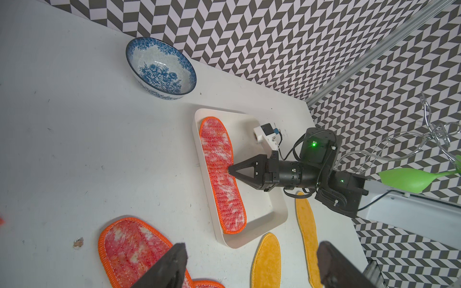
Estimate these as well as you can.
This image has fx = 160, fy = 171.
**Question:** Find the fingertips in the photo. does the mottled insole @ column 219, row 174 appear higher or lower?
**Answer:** Higher.

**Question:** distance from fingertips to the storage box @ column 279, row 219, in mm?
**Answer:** 333 mm.

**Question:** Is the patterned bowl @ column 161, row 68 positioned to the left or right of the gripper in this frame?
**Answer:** Left.

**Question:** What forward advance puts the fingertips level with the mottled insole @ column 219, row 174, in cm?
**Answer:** 23.4 cm.

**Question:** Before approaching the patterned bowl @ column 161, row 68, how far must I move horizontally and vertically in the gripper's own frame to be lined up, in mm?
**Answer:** Left by 183 mm, up by 82 mm.

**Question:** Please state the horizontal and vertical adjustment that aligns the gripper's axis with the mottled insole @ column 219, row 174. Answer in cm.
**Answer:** Left by 5.0 cm, down by 11.3 cm.

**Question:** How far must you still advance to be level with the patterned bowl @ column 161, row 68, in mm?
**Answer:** 343 mm.

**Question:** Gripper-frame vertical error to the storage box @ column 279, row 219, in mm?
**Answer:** Down by 229 mm.

